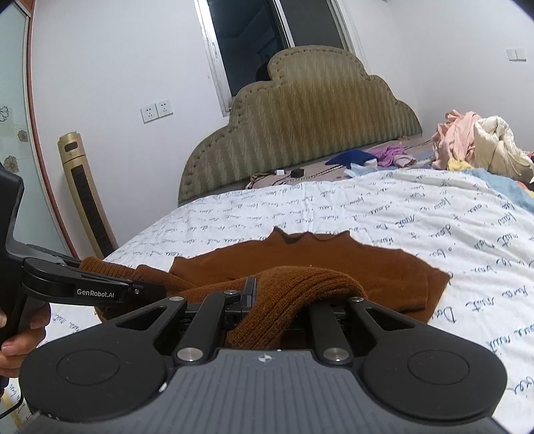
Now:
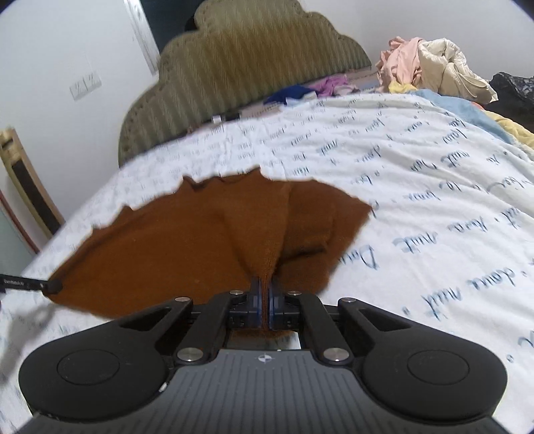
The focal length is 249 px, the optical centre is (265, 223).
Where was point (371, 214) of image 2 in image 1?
[448, 282]
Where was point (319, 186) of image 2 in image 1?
[406, 255]
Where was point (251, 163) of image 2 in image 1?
[336, 225]
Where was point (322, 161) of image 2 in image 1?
[403, 233]
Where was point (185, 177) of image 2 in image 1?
[276, 227]
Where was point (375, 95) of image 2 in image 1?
[439, 173]
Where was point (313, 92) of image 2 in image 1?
[374, 159]
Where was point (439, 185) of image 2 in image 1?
[496, 261]
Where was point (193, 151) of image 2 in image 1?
[272, 203]
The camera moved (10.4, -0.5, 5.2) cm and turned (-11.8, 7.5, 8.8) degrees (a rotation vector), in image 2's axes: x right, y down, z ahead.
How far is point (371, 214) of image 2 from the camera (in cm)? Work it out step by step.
In image 1: (448, 282)
Lens distortion: too large to triangulate
Depth ≈ 25.4 cm
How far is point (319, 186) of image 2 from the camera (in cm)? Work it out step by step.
In image 1: (406, 255)
Lens distortion: too large to triangulate
Depth ≈ 31.0 cm
